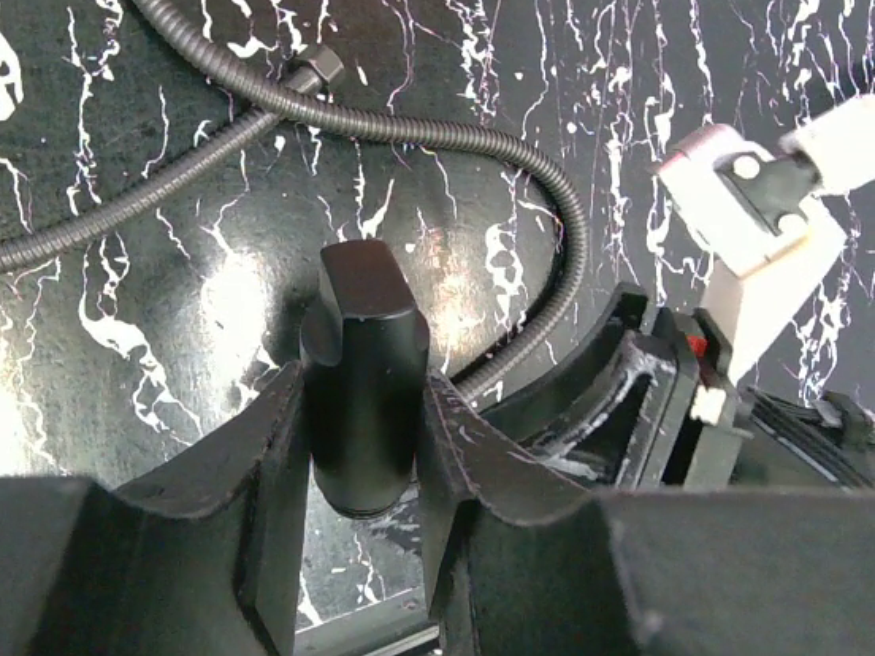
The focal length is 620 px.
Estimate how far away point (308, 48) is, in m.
0.299
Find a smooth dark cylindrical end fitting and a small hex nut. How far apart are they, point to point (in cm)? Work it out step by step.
Smooth dark cylindrical end fitting: pixel (365, 327), depth ≈ 10.8 cm
Small hex nut: pixel (320, 57), depth ≈ 29.5 cm
Difference across the image ≈ 12.1 cm
Depth difference = 29.5 - 10.8 = 18.7 cm
Total distance = √(difference across the image² + depth difference²) = √(12.1² + 18.7²) = 22.3 cm
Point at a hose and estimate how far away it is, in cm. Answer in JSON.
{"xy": [511, 149], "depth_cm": 36.0}
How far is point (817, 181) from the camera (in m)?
0.158
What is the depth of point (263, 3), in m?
0.303
